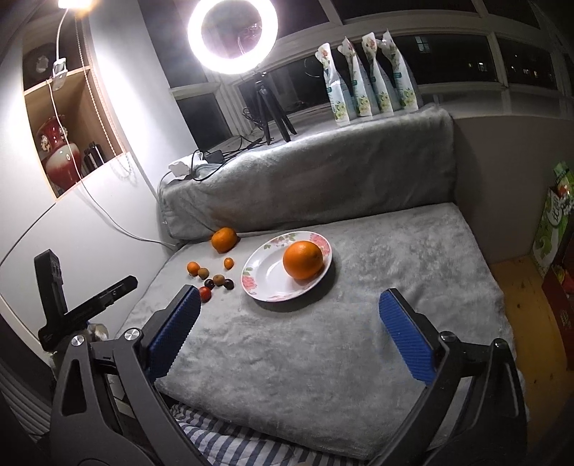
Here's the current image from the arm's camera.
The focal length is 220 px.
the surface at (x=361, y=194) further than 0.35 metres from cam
yes
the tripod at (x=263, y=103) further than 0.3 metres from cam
yes
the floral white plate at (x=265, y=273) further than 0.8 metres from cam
no
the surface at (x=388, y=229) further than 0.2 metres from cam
yes
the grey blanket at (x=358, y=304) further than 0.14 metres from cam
yes
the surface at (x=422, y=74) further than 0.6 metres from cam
yes
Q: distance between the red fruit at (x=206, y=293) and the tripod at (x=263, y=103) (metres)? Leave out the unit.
0.491
